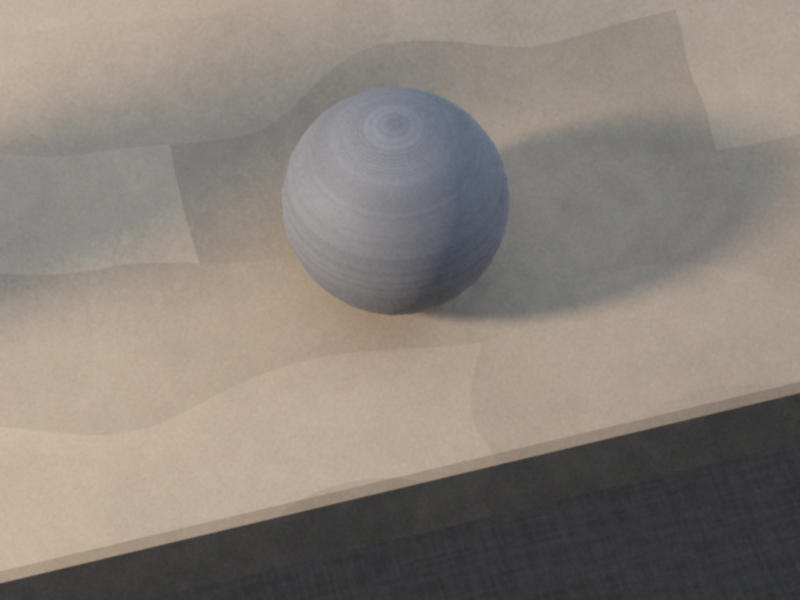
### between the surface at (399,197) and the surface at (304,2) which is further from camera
The surface at (304,2)

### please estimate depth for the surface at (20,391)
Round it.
16 inches

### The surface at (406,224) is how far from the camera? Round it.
15 inches

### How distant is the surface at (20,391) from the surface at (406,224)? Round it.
4 inches

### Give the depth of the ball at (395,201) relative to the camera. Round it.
15 inches

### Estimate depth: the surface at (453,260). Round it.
15 inches

